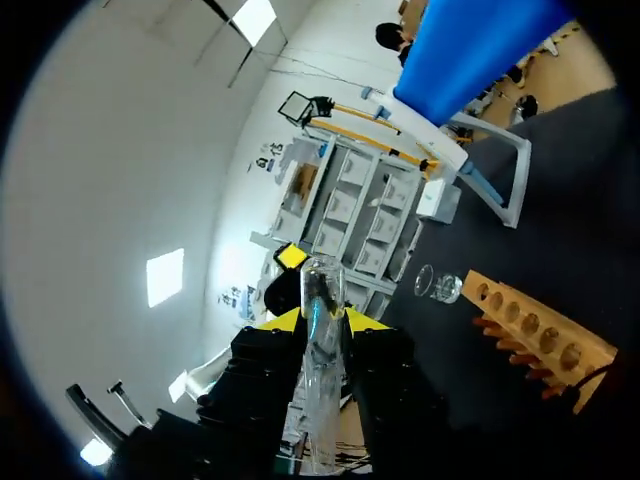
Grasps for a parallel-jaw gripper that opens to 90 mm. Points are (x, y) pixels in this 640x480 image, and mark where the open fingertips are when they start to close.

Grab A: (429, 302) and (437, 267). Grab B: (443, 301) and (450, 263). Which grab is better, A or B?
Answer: A

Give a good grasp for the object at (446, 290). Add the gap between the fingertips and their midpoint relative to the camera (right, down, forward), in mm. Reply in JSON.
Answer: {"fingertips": [[427, 304], [442, 264]], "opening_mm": 84, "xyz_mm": [221, 101, 370]}

